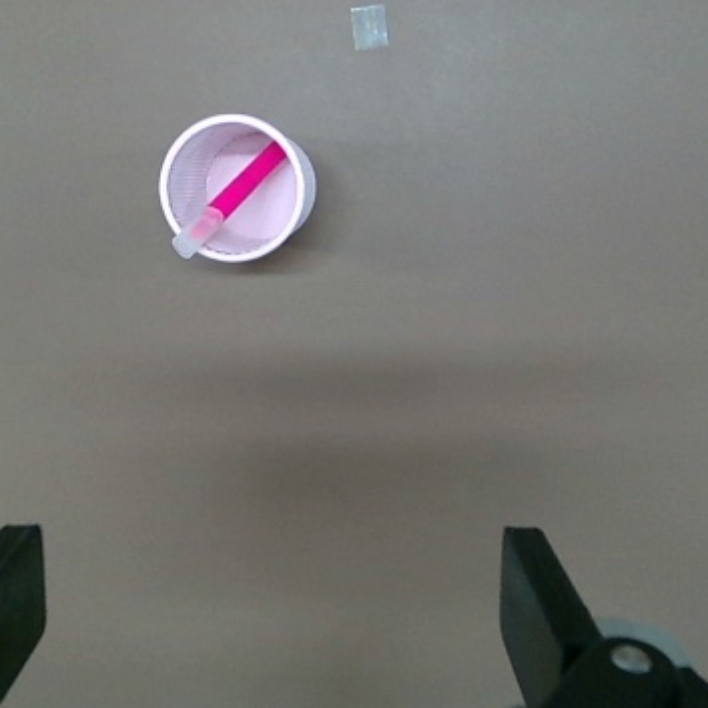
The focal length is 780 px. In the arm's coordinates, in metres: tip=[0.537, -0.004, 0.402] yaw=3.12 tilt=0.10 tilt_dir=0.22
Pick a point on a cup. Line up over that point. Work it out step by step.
Cup: at (205, 167)
Going straight down, the gripper lands at: (364, 275)
Error right in the picture ~ -0.106 m
Error up in the picture ~ 0.079 m
Picture right, in the arm's axes = (cos(yaw), sin(yaw)) = (cos(3.12), sin(3.12)) = (-1.000, 0.022)
Picture up, in the arm's axes = (-sin(yaw), cos(yaw)) = (-0.022, -1.000)
Move = error right * picture right + error up * picture up = -0.106 * (-1.000, 0.022) + 0.079 * (-0.022, -1.000) = (0.104, -0.081) m
Goal = tip + move = (0.537, -0.004) + (0.104, -0.081) = (0.641, -0.085) m
Distance to move = sqrt(0.104**2 + (-0.081)**2) = 0.132 m
Lined up already (within 0.02 m)? 0.132 >= 0.02, so no
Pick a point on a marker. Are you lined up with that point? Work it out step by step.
Marker: at (247, 187)
Going straight down, the gripper lands at: (364, 275)
Error right in the picture ~ -0.075 m
Error up in the picture ~ 0.065 m
Picture right, in the arm's axes = (cos(yaw), sin(yaw)) = (cos(3.12), sin(3.12)) = (-1.000, 0.022)
Picture up, in the arm's axes = (-sin(yaw), cos(yaw)) = (-0.022, -1.000)
Move = error right * picture right + error up * picture up = -0.075 * (-1.000, 0.022) + 0.065 * (-0.022, -1.000) = (0.074, -0.067) m
Goal = tip + move = (0.537, -0.004) + (0.074, -0.067) = (0.611, -0.071) m
Distance to move = sqrt(0.074**2 + (-0.067)**2) = 0.100 m
Lined up (within 0.02 m)? 0.100 >= 0.02, so no
